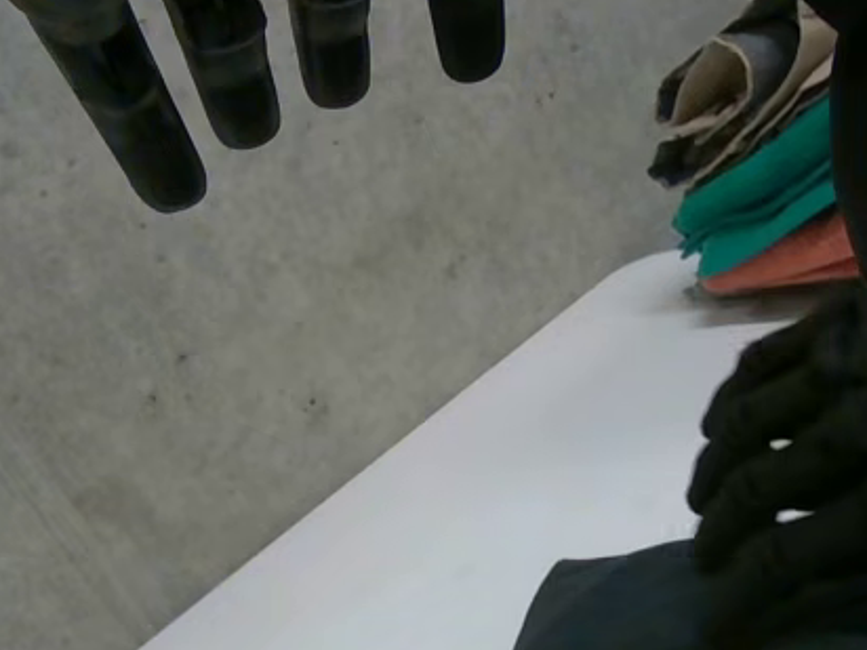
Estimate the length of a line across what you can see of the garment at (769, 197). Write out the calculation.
True span ≈ 5.8 cm
Endpoints: (745, 163), (792, 230)
Span in the image = √((792 - 745)² + (230 - 163)²) = 82 px
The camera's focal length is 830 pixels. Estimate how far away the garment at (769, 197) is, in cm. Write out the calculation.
Depth = focal length × true span / span in the image = 830 × 5.8 / 82 = 58.7 cm
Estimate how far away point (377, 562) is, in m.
0.556
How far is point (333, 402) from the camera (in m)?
0.733
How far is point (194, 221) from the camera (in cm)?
65.9
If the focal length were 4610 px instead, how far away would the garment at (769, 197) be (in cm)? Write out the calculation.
Depth = focal length × true span / span in the image = 4610 × 5.8 / 82 = 326.1 cm
